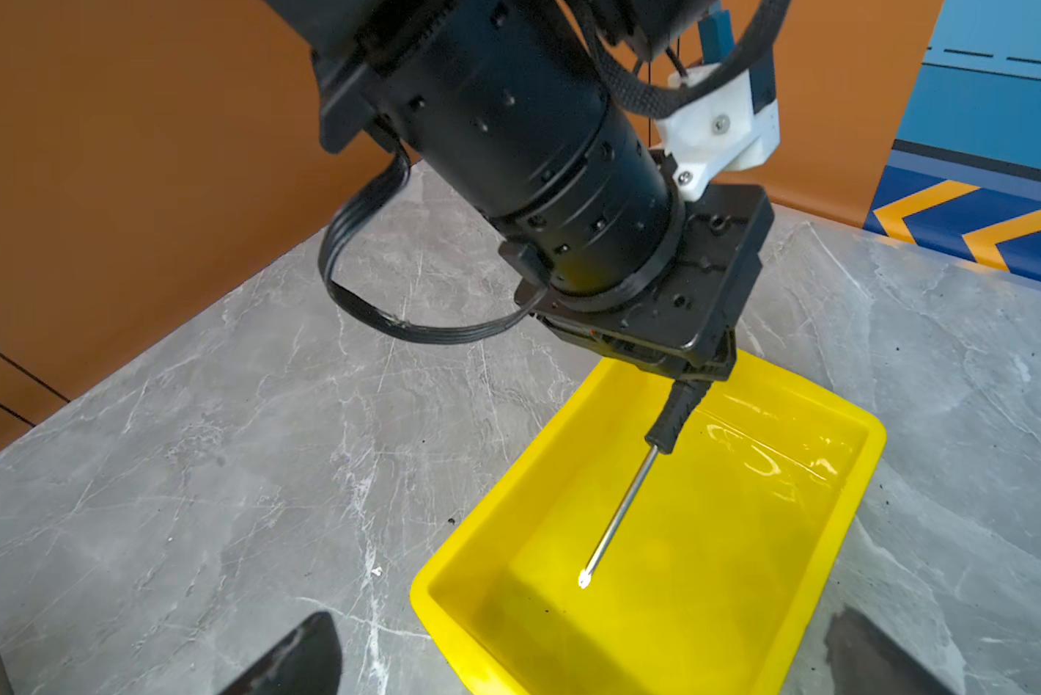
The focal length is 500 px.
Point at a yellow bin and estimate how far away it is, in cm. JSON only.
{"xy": [631, 674], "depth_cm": 29.5}
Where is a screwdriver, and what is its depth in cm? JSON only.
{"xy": [666, 427], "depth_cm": 24.9}
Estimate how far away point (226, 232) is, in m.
0.62
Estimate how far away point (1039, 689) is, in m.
0.27
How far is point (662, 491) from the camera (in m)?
0.36
